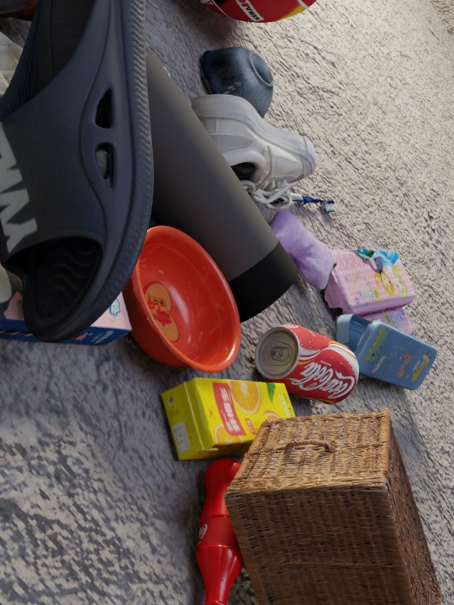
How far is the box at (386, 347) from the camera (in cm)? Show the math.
Opposite edges: (336, 325), (431, 367)
Actual size across the view ≈ 12.3 cm
Size in pixels = √((431 - 336)² + (367 - 325)²) = 104 px
Focal length ≈ 770 px
Depth = focal length × actual size / size in pixels = 770 × 12.3 / 104 = 91.1 cm
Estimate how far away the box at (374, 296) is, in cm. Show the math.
Opposite edges: (323, 291), (414, 291)
Actual size across the view ≈ 11.9 cm
Size in pixels = 414 - 323 = 91 px
Depth = focal length × actual size / size in pixels = 770 × 11.9 / 91 = 100.7 cm
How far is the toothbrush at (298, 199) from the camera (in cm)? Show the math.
Opposite edges: (260, 195), (334, 201)
Actual size across the view ≈ 9.3 cm
Size in pixels = √((334 - 260)² + (201 - 195)²) = 74 px
Depth = focal length × actual size / size in pixels = 770 × 9.3 / 74 = 96.8 cm
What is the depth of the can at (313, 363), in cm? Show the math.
Opposite edges: (258, 341), (356, 386)
Actual size across the view ≈ 10.6 cm
Size in pixels = √((356 - 258)² + (386 - 341)²) = 108 px
Depth = focal length × actual size / size in pixels = 770 × 10.6 / 108 = 75.6 cm
